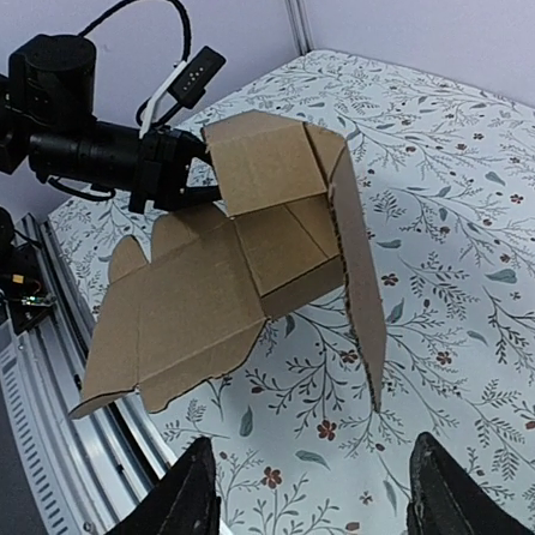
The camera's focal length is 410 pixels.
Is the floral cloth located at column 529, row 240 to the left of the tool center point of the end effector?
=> no
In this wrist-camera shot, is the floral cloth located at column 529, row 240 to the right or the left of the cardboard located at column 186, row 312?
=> right
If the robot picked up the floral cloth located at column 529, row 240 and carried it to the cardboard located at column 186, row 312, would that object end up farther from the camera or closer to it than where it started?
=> closer
